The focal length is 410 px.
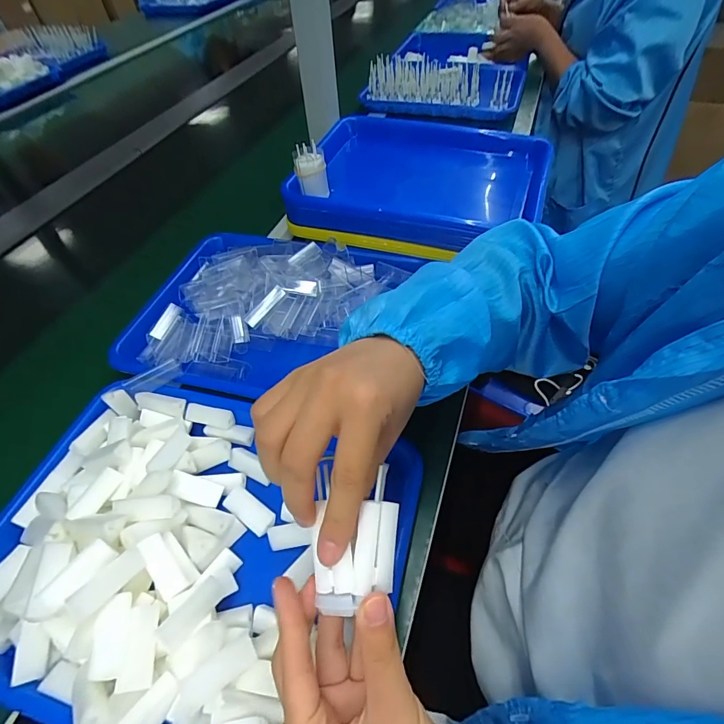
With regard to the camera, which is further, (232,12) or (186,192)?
(232,12)

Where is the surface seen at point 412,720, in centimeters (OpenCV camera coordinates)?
(2.4, 16.9, 19.2)

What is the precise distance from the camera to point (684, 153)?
1.37 meters

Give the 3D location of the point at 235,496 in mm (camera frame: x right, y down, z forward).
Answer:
(-110, 117, 353)

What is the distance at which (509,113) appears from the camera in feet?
2.58

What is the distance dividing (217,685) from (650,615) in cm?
25.0

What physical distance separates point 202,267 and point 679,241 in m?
0.49

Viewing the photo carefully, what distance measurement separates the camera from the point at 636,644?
217 millimetres

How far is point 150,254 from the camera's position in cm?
119.1

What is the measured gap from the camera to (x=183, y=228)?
44.11 inches

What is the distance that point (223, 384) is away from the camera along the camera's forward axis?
40.9 centimetres

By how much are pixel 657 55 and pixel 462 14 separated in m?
0.63

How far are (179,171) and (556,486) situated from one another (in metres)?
1.02

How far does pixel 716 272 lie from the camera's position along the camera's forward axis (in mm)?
222

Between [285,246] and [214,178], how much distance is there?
617 millimetres

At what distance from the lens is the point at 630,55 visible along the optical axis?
773 millimetres

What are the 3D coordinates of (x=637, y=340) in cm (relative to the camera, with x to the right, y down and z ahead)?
(19.4, -1.5, 28.6)

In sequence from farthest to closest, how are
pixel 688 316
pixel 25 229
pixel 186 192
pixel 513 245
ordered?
pixel 186 192
pixel 25 229
pixel 513 245
pixel 688 316

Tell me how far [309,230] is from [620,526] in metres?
0.48

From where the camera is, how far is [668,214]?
0.861ft

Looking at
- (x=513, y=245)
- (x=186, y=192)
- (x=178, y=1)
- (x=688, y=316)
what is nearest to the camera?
(x=688, y=316)

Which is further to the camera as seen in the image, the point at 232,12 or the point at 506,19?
the point at 232,12

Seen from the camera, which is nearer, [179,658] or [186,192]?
[179,658]
